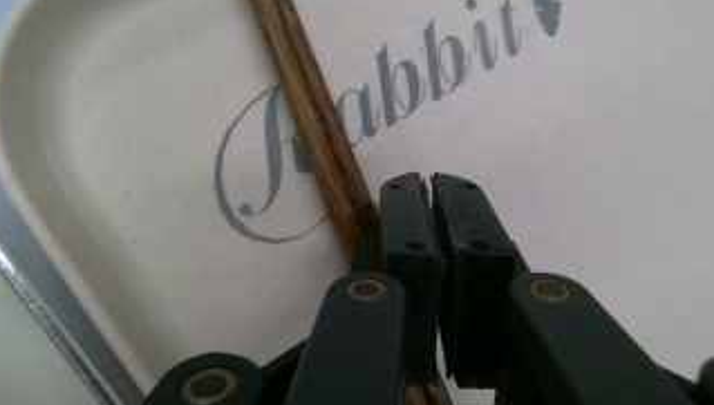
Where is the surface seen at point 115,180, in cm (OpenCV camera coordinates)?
(-4.9, -0.5, 10.1)

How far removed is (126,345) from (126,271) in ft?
0.051

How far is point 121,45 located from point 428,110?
6.8 cm

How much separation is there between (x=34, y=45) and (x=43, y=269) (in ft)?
0.144

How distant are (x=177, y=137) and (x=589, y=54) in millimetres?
105

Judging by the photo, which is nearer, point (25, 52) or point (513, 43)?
point (25, 52)

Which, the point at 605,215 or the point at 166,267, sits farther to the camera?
the point at 605,215

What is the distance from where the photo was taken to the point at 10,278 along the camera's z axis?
88 mm

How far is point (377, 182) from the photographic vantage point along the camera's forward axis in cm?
11.3

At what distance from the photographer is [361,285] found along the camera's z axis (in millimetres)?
64

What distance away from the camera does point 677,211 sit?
0.132 meters

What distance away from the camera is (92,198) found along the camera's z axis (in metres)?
0.100

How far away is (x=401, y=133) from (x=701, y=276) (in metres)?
0.098

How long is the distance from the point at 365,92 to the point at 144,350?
0.238 feet

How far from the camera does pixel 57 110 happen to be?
98 millimetres

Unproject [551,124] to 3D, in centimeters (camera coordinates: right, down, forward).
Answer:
(5.0, -2.0, 12.3)

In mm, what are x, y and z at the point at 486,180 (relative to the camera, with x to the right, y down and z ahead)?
(32, -6, 120)

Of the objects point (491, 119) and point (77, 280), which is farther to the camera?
point (491, 119)

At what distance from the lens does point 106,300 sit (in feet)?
0.317

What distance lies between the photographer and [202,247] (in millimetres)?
105

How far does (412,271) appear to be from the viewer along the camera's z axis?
68 mm
